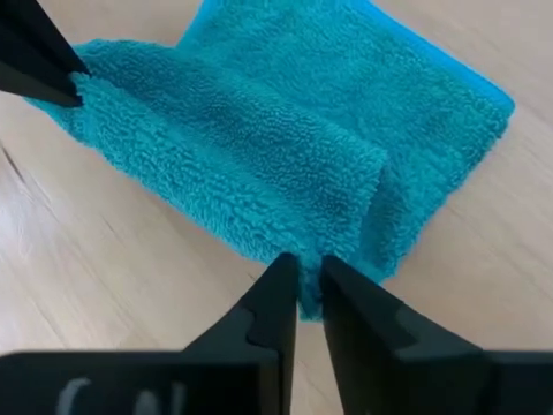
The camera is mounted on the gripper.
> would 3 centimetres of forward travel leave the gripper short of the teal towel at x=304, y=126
Yes
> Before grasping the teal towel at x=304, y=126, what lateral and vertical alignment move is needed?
0.2 centimetres to the left / 3.4 centimetres up
